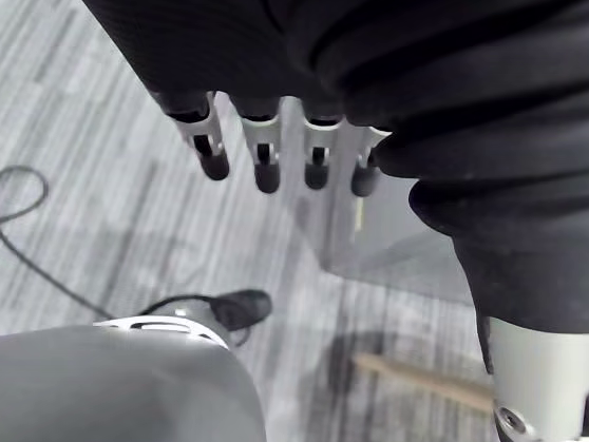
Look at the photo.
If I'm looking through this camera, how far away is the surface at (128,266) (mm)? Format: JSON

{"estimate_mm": 559}

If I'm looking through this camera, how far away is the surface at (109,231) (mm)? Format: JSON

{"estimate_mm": 567}

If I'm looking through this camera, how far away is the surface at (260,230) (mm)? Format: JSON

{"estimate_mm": 634}

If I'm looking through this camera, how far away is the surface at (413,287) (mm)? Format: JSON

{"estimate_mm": 623}

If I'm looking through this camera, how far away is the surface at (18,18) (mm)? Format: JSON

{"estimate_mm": 633}

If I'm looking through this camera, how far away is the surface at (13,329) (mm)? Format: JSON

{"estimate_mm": 493}

